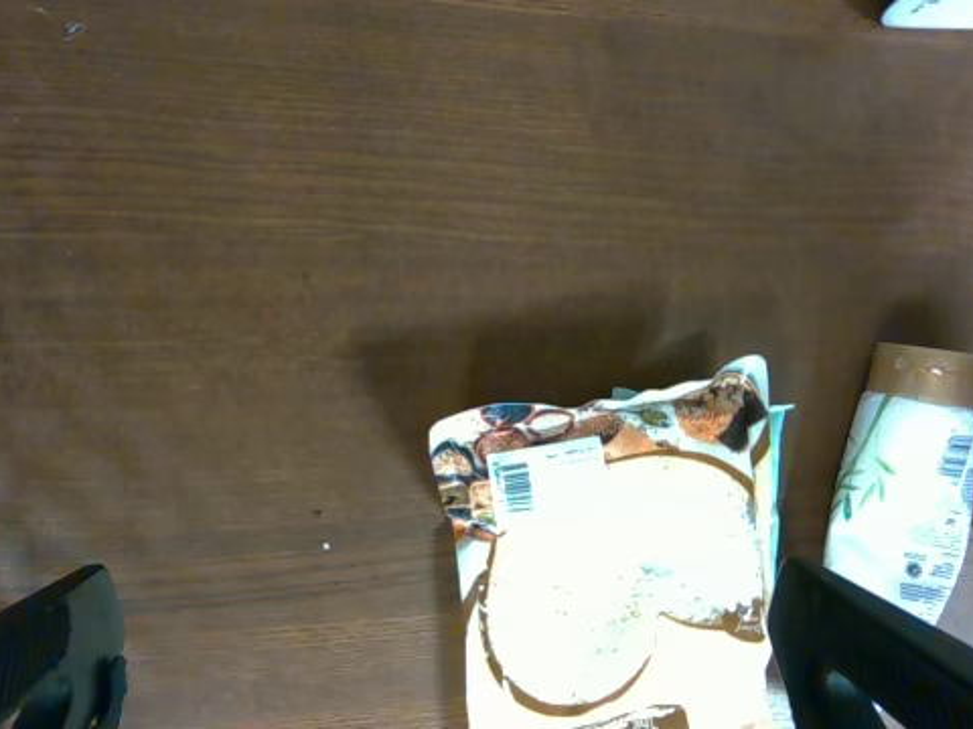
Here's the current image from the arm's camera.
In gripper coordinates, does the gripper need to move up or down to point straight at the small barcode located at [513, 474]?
down

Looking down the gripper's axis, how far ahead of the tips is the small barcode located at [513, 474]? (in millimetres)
160 mm

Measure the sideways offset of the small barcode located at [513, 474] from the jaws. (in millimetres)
right 28 mm

